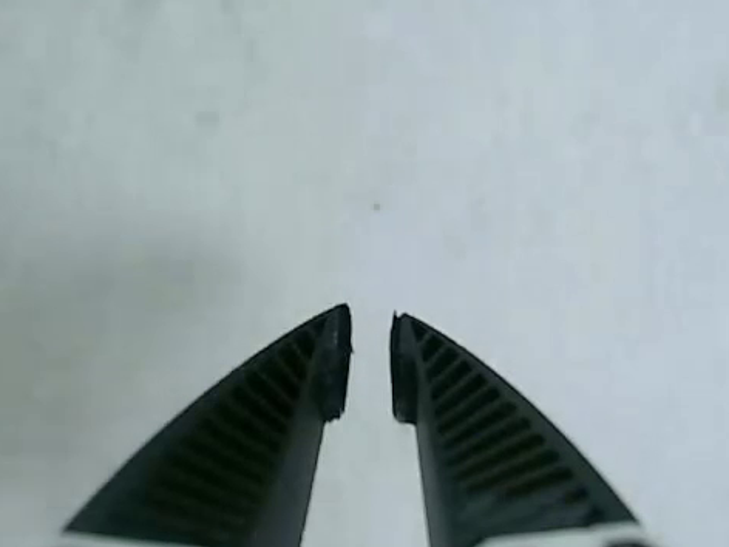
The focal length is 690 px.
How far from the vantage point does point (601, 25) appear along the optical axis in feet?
0.62

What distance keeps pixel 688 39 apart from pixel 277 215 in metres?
0.13

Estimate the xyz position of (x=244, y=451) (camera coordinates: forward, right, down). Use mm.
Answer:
(101, -17, 25)

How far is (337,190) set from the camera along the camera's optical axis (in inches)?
6.84

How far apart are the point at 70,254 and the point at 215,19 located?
6.4 cm

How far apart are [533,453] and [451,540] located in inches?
0.75

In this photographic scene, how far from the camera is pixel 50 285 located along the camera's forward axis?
0.526ft

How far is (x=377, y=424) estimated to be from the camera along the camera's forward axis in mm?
179

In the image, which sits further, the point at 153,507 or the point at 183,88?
the point at 183,88

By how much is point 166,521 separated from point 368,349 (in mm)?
93

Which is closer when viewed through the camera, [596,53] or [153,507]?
[153,507]

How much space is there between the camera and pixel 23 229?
0.16 meters

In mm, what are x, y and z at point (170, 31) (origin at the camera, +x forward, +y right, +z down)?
(165, -45, -57)

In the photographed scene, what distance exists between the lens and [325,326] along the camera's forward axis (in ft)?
0.44

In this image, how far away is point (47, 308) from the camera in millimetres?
160

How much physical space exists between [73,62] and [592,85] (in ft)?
0.43

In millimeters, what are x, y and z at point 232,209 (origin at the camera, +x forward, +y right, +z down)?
(168, -32, -15)

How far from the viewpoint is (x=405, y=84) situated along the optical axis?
177 mm

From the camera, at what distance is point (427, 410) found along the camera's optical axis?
112 millimetres

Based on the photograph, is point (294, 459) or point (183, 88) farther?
point (183, 88)
